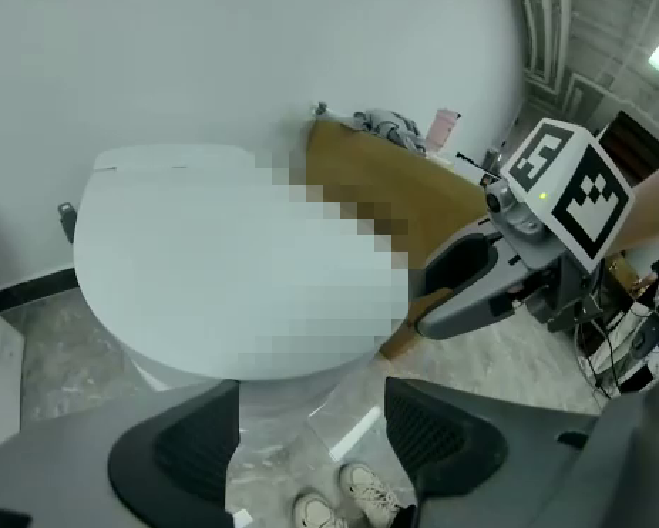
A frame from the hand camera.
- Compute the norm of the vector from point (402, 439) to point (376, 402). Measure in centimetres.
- 68.9 cm
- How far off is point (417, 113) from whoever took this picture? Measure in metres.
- 1.186 m
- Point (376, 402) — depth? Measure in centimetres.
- 63.0 cm
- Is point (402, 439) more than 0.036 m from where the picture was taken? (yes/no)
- yes
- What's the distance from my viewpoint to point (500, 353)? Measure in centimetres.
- 105.0 cm
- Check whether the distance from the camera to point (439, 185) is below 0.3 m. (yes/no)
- no
